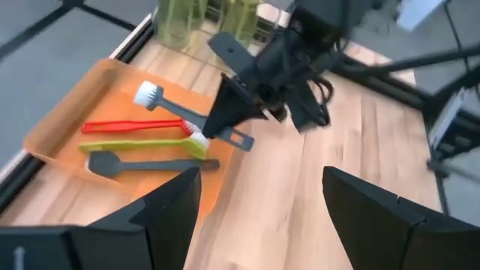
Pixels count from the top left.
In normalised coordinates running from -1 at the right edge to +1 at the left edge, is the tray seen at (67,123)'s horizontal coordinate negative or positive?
Positive

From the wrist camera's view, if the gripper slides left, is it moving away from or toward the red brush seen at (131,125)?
Toward

